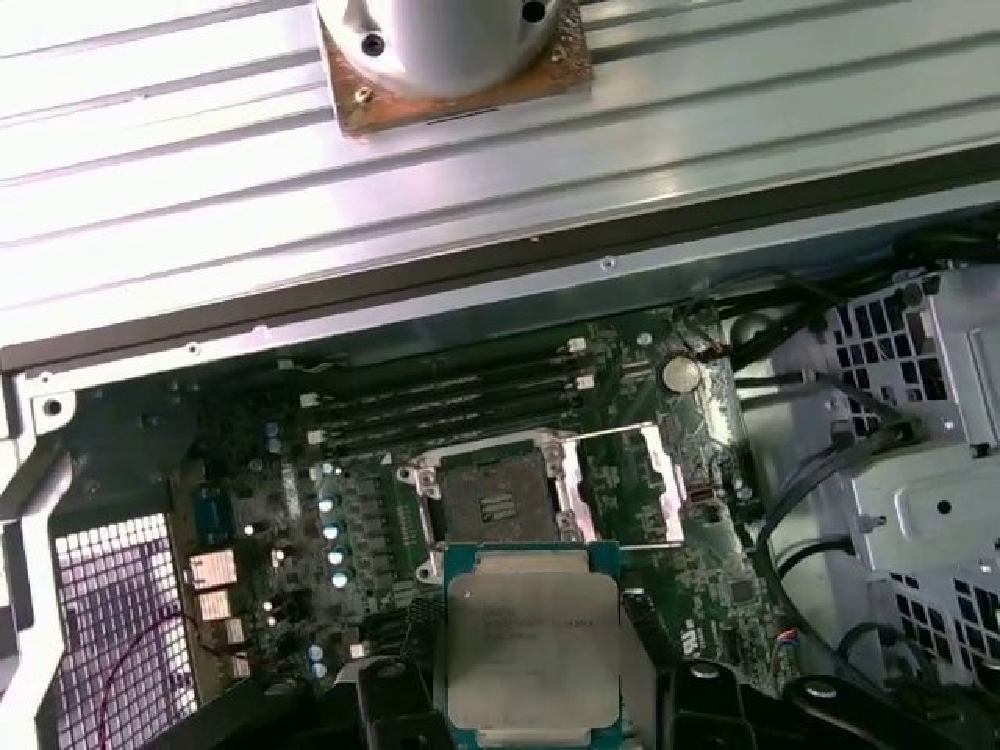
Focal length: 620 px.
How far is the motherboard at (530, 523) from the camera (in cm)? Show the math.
True span ~ 28.4 cm
Endpoints: (235, 563), (754, 494)
Span in the image = sqrt((754 - 235)**2 + (563 - 494)**2) = 524 px
Distance = focal length * true span / span in the image = 620 * 28.4 / 524 = 33.6 cm
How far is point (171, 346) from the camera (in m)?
0.200
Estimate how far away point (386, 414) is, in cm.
34.5
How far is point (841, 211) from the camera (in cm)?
19.8
